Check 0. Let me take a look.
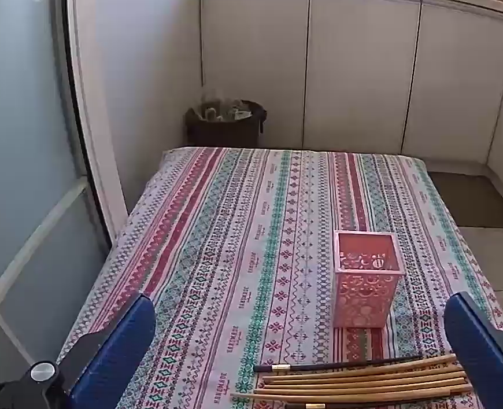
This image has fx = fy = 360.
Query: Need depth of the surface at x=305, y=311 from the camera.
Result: 44.7 cm.
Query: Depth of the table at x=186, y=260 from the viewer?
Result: 53.8 cm.
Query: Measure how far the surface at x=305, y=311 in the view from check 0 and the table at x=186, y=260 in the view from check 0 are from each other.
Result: 19.9 cm.
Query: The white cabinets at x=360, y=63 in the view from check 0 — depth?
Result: 117.9 cm.
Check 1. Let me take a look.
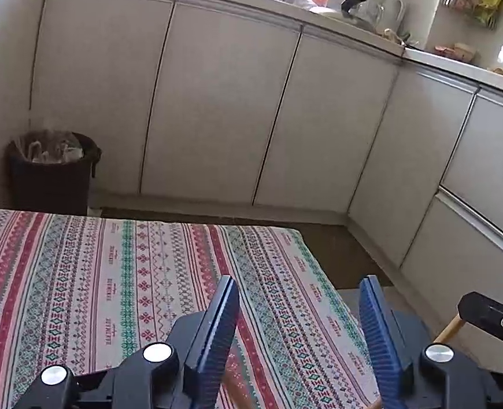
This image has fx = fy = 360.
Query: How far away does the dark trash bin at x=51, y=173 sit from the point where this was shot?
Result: 77.2 cm.
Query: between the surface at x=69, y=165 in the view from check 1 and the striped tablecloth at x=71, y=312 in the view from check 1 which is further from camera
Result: The surface at x=69, y=165 in the view from check 1.
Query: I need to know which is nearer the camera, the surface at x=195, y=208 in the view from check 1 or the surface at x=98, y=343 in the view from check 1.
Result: The surface at x=98, y=343 in the view from check 1.
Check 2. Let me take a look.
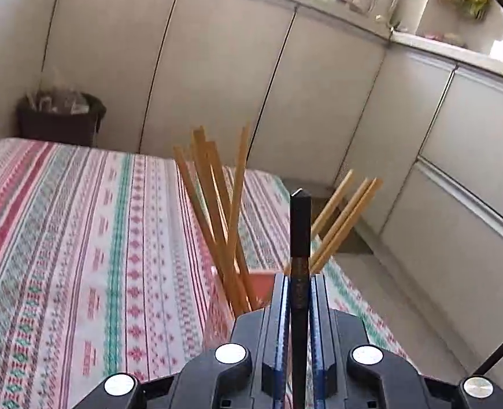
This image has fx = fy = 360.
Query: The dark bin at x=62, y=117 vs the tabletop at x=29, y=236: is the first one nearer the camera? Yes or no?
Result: No.
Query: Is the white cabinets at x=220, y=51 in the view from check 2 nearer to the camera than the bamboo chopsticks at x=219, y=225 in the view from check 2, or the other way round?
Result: The bamboo chopsticks.
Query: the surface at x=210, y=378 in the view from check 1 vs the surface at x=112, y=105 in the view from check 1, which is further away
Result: The surface at x=112, y=105 in the view from check 1.
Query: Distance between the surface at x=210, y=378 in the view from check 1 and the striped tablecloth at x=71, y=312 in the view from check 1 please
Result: 38.7 cm.
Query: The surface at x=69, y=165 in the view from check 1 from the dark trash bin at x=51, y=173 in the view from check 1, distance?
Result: 5.0 cm.
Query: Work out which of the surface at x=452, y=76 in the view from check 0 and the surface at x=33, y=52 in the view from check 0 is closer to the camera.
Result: The surface at x=33, y=52 in the view from check 0.
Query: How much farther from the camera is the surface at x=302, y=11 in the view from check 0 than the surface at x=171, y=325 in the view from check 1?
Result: 68.7 cm.
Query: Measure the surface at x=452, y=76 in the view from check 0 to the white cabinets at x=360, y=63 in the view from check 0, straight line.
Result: 36.3 cm.
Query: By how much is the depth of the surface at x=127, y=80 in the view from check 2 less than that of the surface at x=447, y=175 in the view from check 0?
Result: 25.9 cm.
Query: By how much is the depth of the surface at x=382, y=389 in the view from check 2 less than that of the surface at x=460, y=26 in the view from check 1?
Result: 124.7 cm.
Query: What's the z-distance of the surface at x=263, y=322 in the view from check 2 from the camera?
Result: 9.2 cm.
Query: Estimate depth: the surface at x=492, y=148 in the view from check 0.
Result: 122.5 cm.
